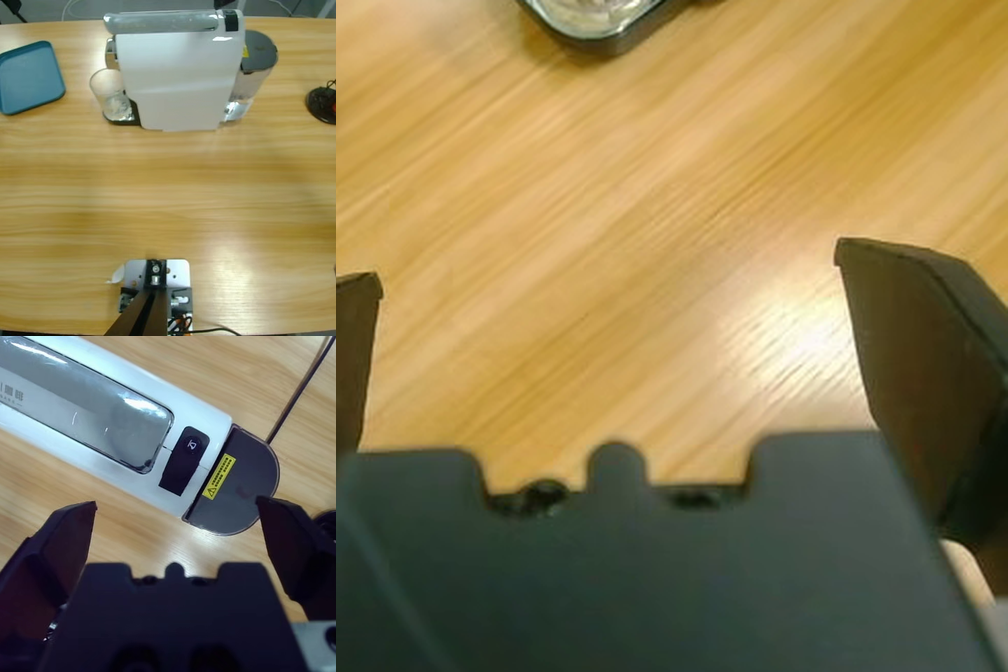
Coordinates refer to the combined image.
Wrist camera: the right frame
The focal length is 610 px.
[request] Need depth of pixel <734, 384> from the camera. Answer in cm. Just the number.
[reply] 31
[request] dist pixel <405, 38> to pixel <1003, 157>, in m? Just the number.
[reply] 0.34
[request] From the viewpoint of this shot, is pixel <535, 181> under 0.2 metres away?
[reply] no
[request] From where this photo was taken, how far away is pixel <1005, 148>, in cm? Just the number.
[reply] 36
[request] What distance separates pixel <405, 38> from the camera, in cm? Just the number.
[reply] 32
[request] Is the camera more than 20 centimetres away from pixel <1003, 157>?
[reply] yes
